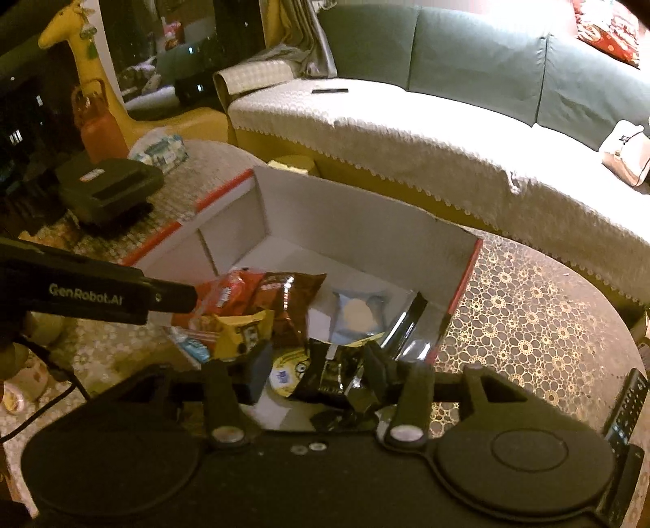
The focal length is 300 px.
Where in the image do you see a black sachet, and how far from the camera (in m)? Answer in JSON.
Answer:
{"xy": [331, 370], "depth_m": 0.237}

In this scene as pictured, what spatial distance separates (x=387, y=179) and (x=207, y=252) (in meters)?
0.778

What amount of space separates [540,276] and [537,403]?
0.370 m

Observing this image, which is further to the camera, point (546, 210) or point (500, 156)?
point (500, 156)

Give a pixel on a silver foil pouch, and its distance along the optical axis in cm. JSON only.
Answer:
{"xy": [410, 329], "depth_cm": 27.0}

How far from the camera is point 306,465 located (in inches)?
1.91

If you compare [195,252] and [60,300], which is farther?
[195,252]

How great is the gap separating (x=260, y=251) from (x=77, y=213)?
15.47 inches

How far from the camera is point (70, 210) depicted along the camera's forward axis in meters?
0.461

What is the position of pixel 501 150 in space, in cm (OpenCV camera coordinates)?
(55.4, -38.3, 73.9)

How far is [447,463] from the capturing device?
0.045 meters

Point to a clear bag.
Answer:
(358, 312)

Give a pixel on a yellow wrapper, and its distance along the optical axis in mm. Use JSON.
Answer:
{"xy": [243, 331], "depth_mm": 255}

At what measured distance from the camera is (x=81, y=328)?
341mm

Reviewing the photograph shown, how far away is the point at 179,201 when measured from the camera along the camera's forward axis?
0.534 m

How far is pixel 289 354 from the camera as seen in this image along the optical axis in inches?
11.11

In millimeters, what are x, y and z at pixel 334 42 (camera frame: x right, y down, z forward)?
(88, -1289, 1299)

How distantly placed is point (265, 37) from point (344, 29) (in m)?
0.517

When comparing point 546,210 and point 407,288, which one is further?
point 546,210

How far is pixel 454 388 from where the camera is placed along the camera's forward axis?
8.2 cm

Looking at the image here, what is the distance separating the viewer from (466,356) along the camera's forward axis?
0.276 meters
